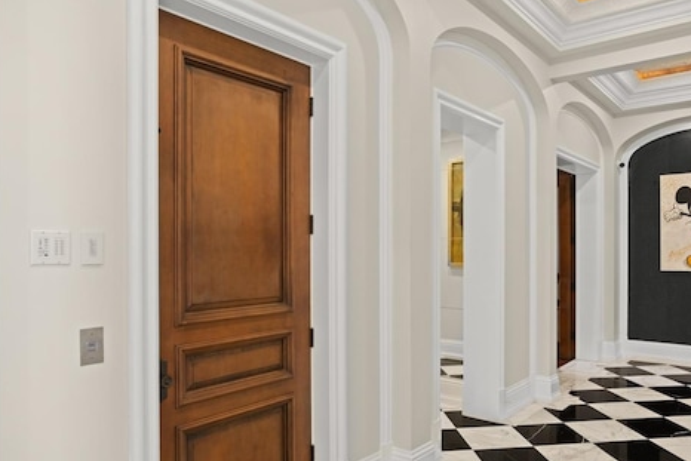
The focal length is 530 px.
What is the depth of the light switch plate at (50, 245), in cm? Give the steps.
Endpoints: (30, 247), (70, 247)
Real span ≈ 12.6 cm
Apparent span = 70 - 30 = 40 px
Distance from the camera = focal length * real span / apparent span = 530 * 12.6 / 40 = 166.9 cm
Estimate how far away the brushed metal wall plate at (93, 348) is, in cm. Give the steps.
Endpoints: (91, 327), (91, 365)
Real span ≈ 12.6 cm
Apparent span = 365 - 327 = 38 px
Distance from the camera = focal length * real span / apparent span = 530 * 12.6 / 38 = 175.7 cm
